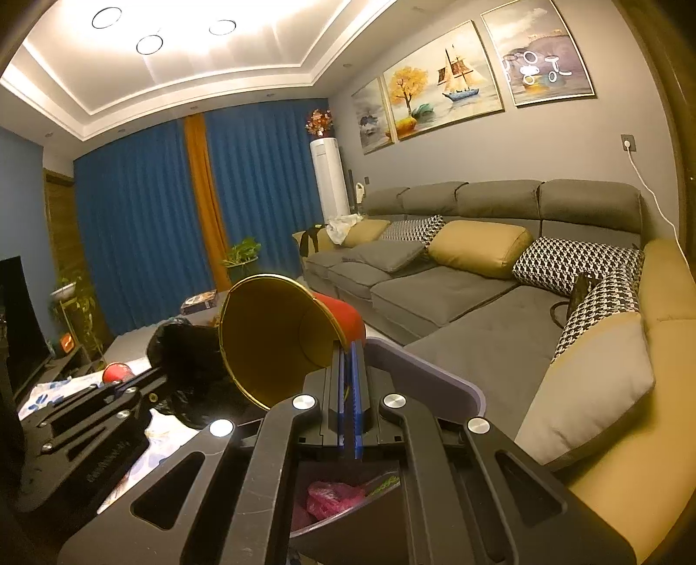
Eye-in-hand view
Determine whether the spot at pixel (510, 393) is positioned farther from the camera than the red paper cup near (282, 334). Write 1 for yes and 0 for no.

1

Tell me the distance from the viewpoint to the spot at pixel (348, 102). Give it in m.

2.89 meters

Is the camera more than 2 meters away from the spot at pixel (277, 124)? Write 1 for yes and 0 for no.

1

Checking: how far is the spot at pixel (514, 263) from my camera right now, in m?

1.21 meters

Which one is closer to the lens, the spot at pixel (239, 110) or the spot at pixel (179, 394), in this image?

the spot at pixel (179, 394)

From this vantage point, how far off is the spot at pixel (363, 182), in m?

3.23 meters

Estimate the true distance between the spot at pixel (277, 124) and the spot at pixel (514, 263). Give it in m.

3.28 meters

